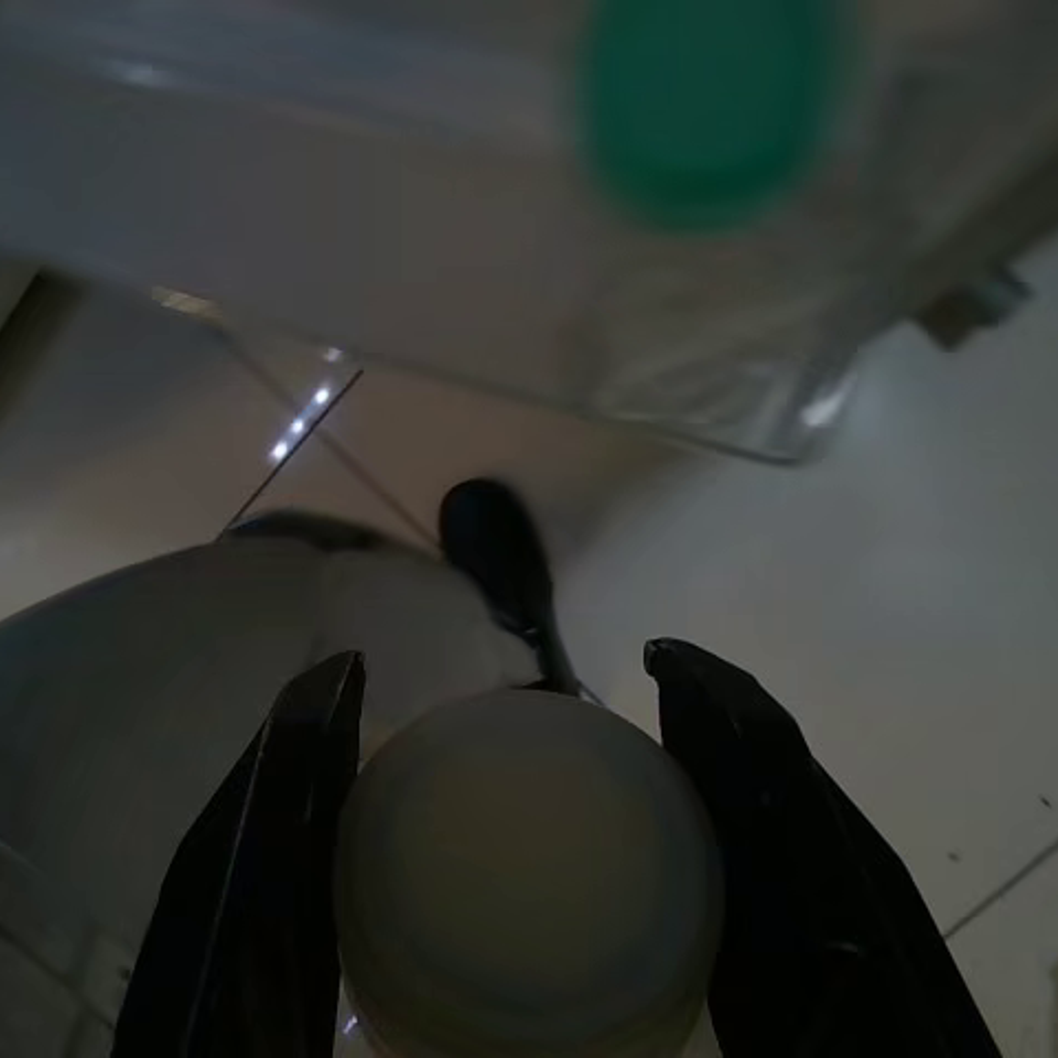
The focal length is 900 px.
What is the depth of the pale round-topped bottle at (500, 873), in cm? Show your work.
True size ~ 3.4 cm
Opposite edges: (336, 873), (721, 873)
Size in pixels = 721 - 336 = 385 px
Distance from the camera = focal length * true size / size in pixels = 900 * 3.4 / 385 = 7.9 cm
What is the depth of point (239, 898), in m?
0.07
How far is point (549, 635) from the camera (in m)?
0.61
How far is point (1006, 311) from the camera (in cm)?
53.3
